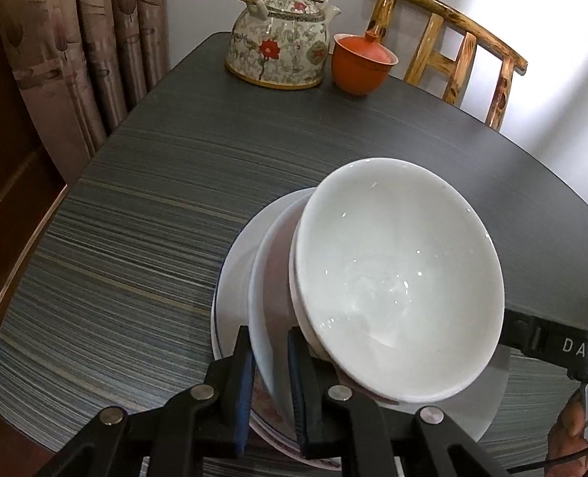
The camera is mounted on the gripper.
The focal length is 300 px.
### Looking at this photo, what's the depth of the point at (334, 101) in centimetres?
about 34.3 cm

### Check whether the distance from the camera to the point at (433, 169) is below 78 cm.
yes

### Measure how much further back the point at (163, 25) is relative to the point at (241, 389). Give it in centimetres.
about 50.0 cm

